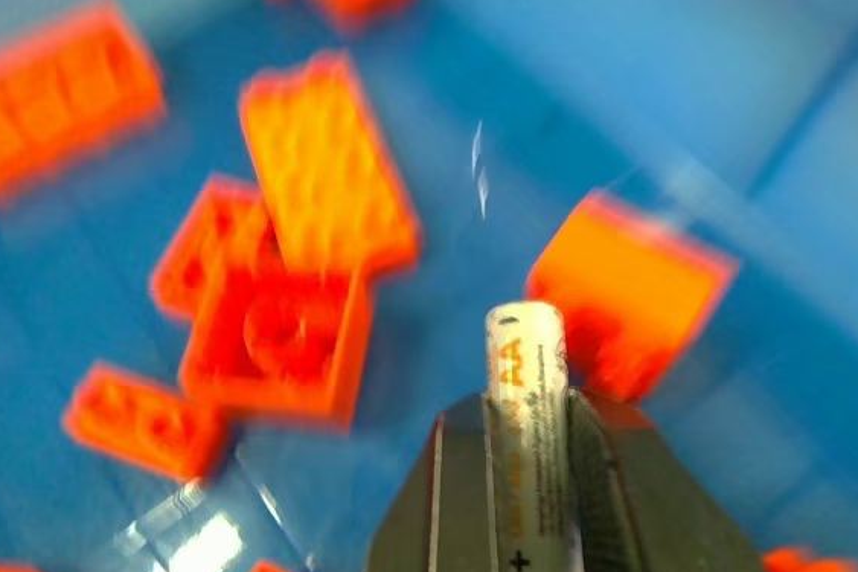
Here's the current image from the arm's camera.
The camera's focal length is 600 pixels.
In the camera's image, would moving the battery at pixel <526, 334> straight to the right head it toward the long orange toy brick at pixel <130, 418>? no
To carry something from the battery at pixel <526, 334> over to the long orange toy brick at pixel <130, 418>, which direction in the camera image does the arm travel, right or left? left
